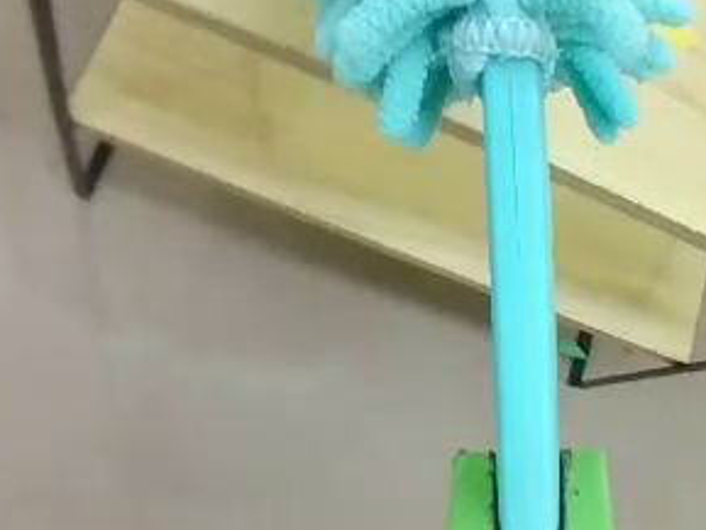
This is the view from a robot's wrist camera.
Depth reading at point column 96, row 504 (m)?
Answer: It's 0.586 meters away.
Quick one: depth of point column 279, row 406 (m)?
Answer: Point column 279, row 406 sits about 0.614 meters away.
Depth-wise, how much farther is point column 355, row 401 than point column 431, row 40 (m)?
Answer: Around 0.485 meters, I think.
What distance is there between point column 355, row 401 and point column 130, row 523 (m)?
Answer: approx 0.180 meters
